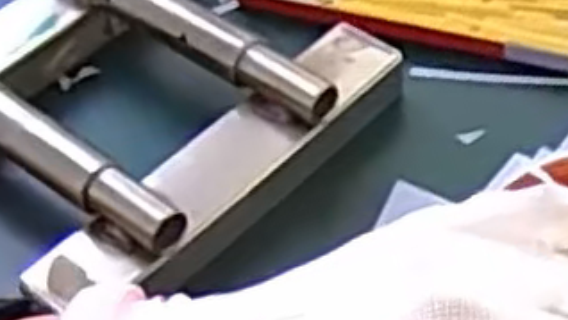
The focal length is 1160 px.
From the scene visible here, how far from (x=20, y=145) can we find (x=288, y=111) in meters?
0.112

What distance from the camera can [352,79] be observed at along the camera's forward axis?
1.676 ft

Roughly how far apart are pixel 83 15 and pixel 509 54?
20.3 cm

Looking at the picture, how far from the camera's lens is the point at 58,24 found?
0.553 m

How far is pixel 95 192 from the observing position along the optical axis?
0.460 meters

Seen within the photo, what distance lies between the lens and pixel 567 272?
268 mm

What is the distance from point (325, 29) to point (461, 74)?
67 millimetres

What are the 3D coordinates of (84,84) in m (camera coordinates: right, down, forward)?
(-0.095, -0.036, 0.555)

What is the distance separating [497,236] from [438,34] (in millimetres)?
287

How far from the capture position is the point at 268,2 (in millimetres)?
577

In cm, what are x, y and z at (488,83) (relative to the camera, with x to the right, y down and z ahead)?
(9.6, -3.6, 54.4)

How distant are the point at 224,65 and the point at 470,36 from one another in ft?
0.426

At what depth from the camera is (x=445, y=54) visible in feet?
1.791

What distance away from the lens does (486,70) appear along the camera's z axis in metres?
0.543

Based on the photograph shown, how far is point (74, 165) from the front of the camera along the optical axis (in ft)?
1.516

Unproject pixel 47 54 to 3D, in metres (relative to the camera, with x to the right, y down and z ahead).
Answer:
(-0.112, -0.050, 0.551)

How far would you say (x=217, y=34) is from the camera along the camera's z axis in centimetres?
50.6
